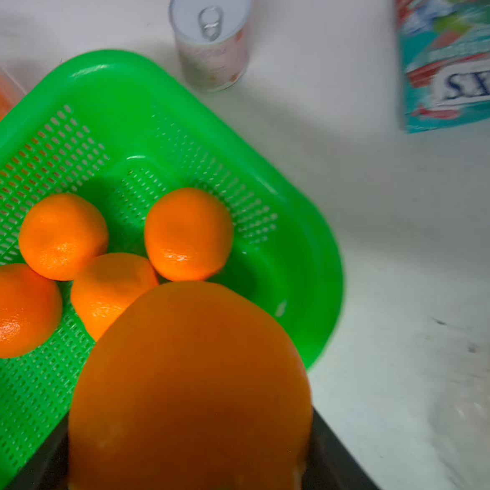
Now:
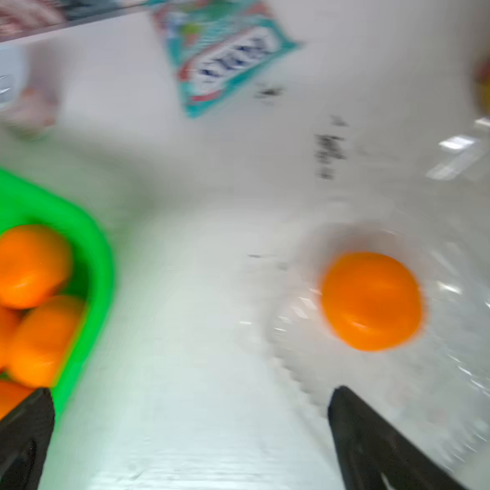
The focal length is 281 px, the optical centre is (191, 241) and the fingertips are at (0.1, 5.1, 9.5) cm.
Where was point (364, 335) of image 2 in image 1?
out of view
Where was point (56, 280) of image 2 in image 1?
[217, 266]
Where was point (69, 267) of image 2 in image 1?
[228, 254]
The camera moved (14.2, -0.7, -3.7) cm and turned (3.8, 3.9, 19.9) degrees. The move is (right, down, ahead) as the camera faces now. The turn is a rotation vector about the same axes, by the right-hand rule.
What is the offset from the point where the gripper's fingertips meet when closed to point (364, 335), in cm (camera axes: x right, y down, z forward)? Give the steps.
Match in image 1: out of view, so can't triangulate
Depth by eye ~ 21.4 cm
Right of the camera ~ 13.2 cm
Down from the camera ~ 6.7 cm
From the fingertips = (right, down, depth) - fingertips = (13.2, 6.7, 21.4) - (0.1, 5.1, 9.5) = (13.1, 1.6, 11.9) cm
Is that point where the fingertips would close? no
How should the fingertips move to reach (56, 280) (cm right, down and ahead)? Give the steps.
Match in image 1: (217, 266)
Lens distortion: small
Without the rotation = (217, 266) rotated by (-3.8, -3.9, -19.9) degrees = (208, 277)
Parallax in x = 208 - 56 = 152 px
Pixels from centre = 208 - 191 = 17 px
Depth = (focal length * move right - pixels from centre * move ahead) / parallax = (281 * 14.2 - 17 * (-3.7)) / 152 = (3990.2 - (-62.9)) / 152 = 4053.1 / 152 = 26.7 cm
Right of the camera ~ -12.8 cm
Down from the camera ~ 3.4 cm
From the fingertips = (right, down, depth) - fingertips = (-12.8, 3.4, 26.7) - (0.1, 5.1, 9.5) = (-12.9, -1.7, 17.2) cm
Is that point where the fingertips would close? no
